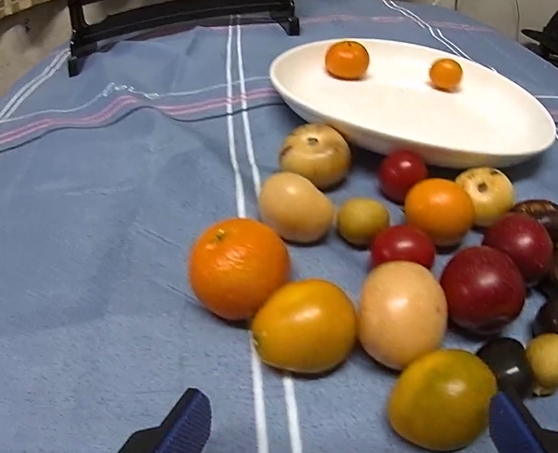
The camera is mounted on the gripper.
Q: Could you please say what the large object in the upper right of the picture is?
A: A white oval plate
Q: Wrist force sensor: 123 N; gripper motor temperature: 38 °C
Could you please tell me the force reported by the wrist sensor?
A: 123 N
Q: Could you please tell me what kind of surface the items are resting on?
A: A blue cloth with stripes
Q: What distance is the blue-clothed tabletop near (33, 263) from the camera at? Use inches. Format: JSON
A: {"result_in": 8.2}
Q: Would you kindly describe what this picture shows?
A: Assorted round fruits and vegetables in orange, red, tan and dark colours lie on a striped blue cloth, beside a white plate holding two small orange fruits.
